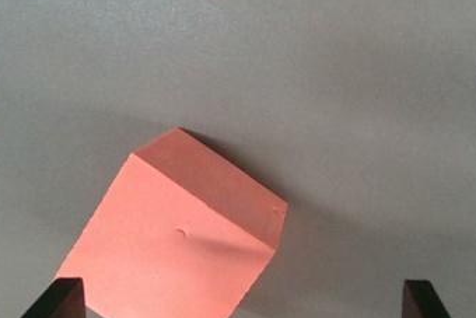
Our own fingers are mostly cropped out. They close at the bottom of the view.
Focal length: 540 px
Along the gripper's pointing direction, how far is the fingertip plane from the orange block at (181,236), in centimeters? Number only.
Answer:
3.0
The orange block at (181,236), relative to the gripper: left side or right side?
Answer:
left
